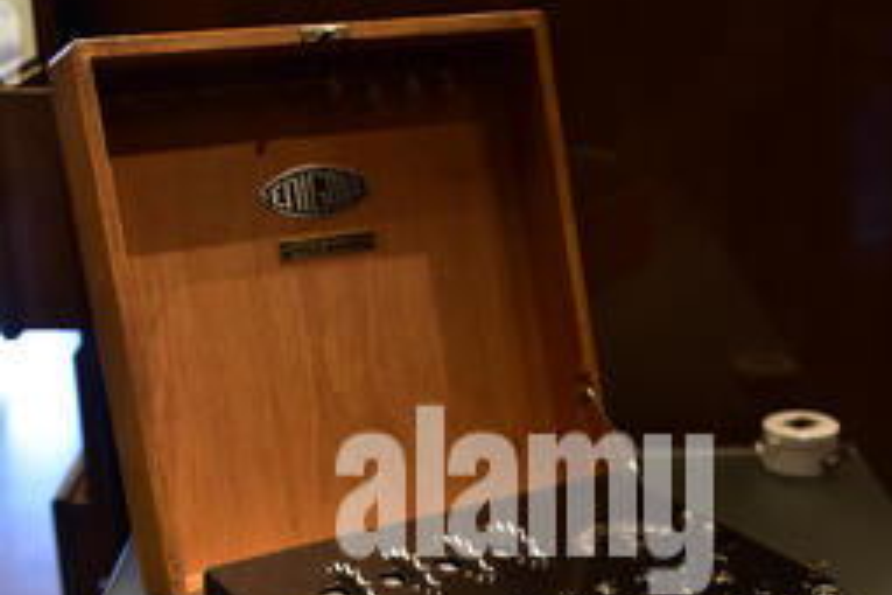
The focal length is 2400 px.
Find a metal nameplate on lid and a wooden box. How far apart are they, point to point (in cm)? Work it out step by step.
Metal nameplate on lid: at (313, 190), depth ≈ 125.6 cm
Wooden box: at (369, 362), depth ≈ 127.4 cm
Offset in the image plane ≈ 9.3 cm
Depth offset = 127.4 - 125.6 = 1.8 cm
Total distance = √(offset in the image plane² + depth offset²) = √(9.3² + 1.8²) = 9.5 cm
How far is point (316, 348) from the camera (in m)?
1.258
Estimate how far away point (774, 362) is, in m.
1.484
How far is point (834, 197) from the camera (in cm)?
144.0
